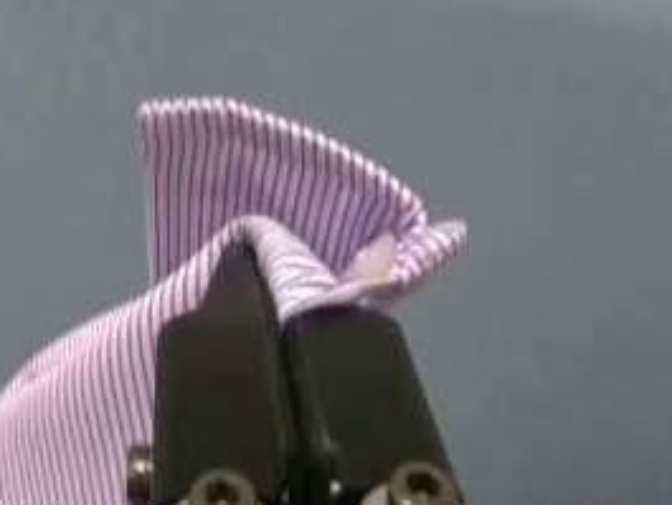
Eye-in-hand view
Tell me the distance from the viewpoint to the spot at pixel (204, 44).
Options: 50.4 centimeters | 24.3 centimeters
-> 50.4 centimeters
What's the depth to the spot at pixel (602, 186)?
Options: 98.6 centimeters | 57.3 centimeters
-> 57.3 centimeters
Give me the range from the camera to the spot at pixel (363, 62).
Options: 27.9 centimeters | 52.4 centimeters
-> 52.4 centimeters
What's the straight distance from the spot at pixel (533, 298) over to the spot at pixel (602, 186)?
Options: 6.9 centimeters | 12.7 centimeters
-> 6.9 centimeters
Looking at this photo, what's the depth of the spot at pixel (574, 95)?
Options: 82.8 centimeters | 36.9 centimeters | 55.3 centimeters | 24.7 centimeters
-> 55.3 centimeters
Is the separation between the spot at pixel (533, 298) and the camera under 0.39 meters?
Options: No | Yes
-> No
